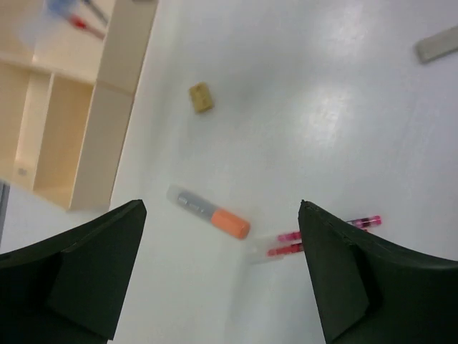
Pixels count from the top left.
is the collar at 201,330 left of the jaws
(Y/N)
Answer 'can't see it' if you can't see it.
can't see it
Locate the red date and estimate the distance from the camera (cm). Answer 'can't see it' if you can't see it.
can't see it
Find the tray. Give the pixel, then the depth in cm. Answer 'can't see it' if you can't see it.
114,79, 35.2 centimetres
